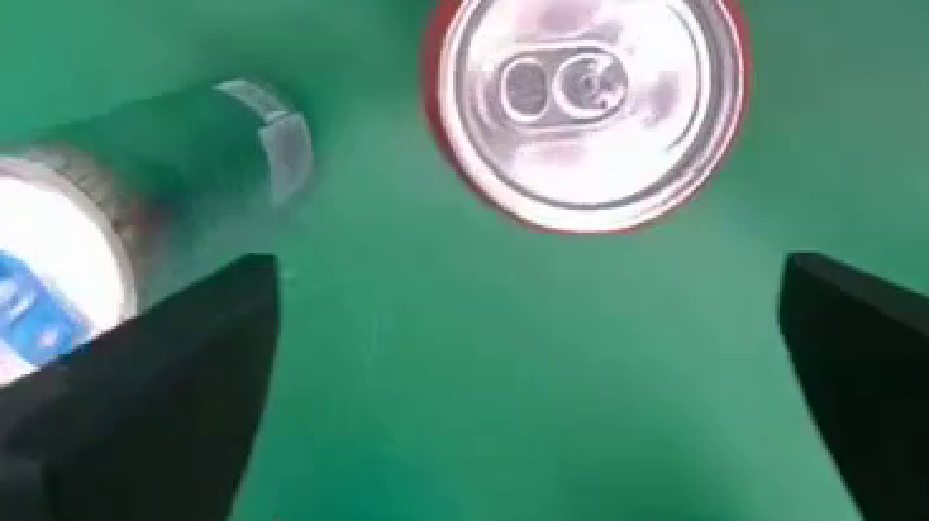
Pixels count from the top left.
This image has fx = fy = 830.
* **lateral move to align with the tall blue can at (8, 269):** left 0.096 meters
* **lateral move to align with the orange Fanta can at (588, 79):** right 0.010 meters
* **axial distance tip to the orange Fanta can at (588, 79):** 0.047 meters
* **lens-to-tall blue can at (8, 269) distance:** 0.151 meters
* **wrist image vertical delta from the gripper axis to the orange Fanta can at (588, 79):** up 0.017 meters
